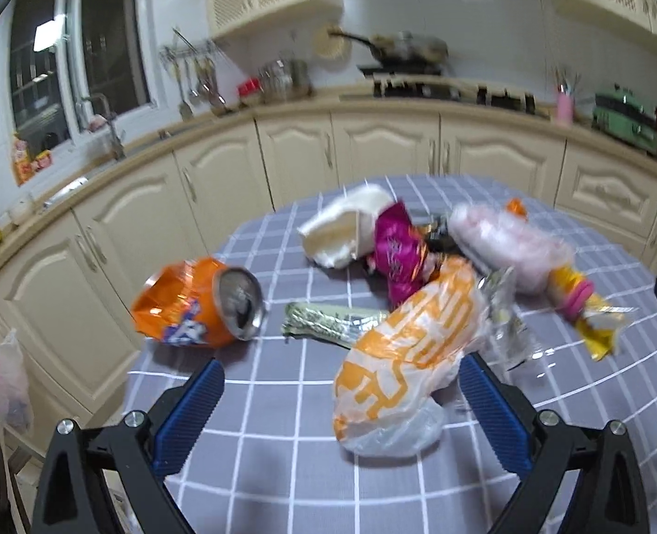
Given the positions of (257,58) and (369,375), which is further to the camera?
(257,58)

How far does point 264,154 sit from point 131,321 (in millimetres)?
925

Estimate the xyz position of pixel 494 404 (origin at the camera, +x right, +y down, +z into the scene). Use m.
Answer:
(0.055, 0.045, 0.075)

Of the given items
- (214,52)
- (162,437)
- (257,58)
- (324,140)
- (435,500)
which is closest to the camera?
(162,437)

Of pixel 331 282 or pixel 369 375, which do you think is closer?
pixel 369 375

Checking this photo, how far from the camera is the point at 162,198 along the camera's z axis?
0.904 m

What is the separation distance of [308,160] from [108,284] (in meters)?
0.921

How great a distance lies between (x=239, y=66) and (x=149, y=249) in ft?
4.639

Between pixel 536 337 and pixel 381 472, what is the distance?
14.7cm

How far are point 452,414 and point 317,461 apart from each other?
0.268 ft

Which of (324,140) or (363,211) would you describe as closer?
(363,211)

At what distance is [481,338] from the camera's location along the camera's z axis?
0.152 metres

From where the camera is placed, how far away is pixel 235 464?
0.130 meters

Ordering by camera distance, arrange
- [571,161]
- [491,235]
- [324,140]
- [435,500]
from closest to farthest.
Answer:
[435,500] → [491,235] → [571,161] → [324,140]

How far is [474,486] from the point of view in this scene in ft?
0.332

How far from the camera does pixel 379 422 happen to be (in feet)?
0.391

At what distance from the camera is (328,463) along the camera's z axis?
0.419 feet

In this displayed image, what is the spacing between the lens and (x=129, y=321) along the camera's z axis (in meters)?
0.889

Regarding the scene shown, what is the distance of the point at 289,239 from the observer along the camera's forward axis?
0.315 m

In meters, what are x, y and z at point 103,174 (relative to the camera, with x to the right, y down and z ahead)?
(-0.738, -0.308, 0.687)

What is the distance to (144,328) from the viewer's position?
0.182m

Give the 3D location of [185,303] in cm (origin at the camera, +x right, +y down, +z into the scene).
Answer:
(-12.0, 2.9, 21.8)

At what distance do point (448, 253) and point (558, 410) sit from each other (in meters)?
0.157
